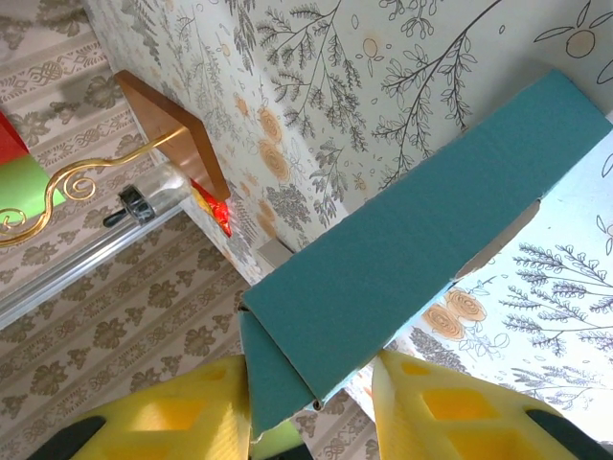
What depth would a depth sensor at the camera report for the point at <164, 103>, in centimetres? Digits only.
45.3
Find the depth of the blue box at pixel <412, 241>. [centimetres] Digits only.
9.5
Tell me the distance between the blue box at pixel <412, 241> and the point at <50, 113>. [centimetres] Digits only.
68.7
Depth-wise, the point at <420, 286> or the point at <50, 113>: which comes first?
point at <420, 286>
Find the distance between the point at <167, 149> and the camera. [centimetres] Digits only.
54.9
Is the point at <285, 372> nearer than 4.7 centimeters to the camera or not? Write 1 for yes and 0 for no.
0
How much distance separates the camera from the point at <246, 125>, in centimetres? Digits only.
33.9
